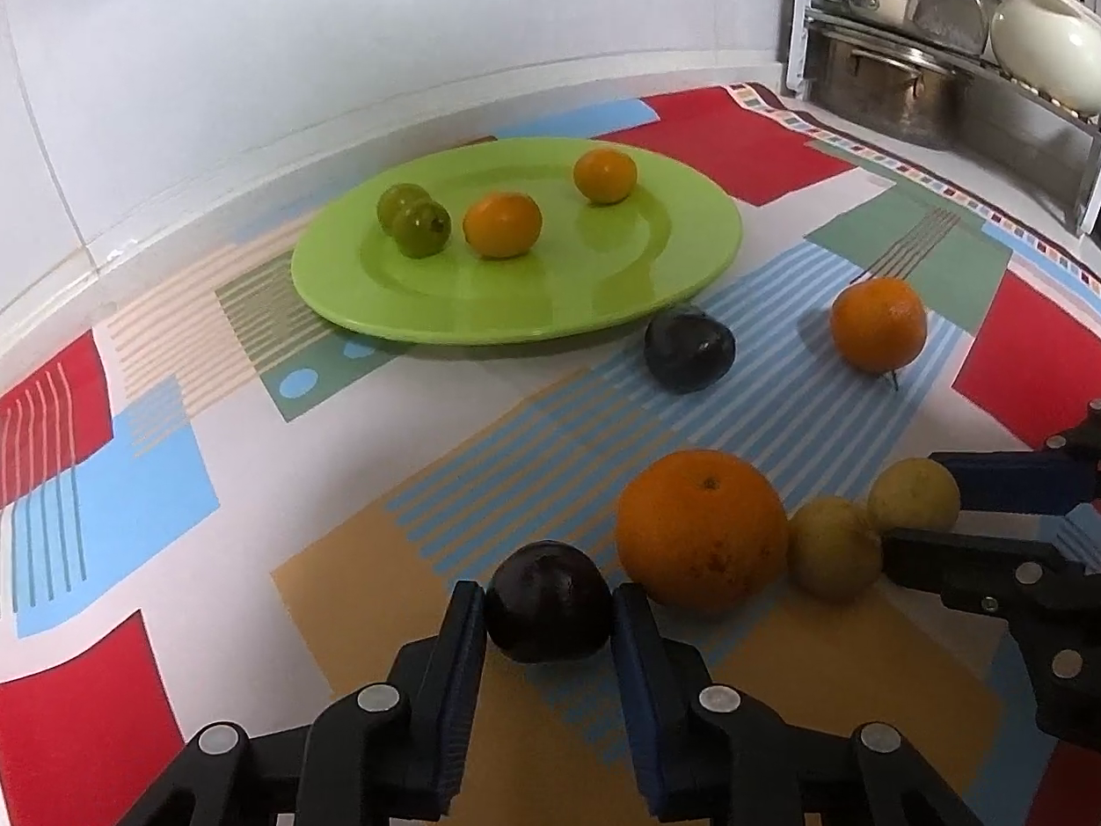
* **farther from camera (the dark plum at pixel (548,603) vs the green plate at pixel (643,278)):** green plate
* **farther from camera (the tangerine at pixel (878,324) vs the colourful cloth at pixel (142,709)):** tangerine
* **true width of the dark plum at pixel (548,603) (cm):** 2.7
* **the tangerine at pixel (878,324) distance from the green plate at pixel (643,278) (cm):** 9.6
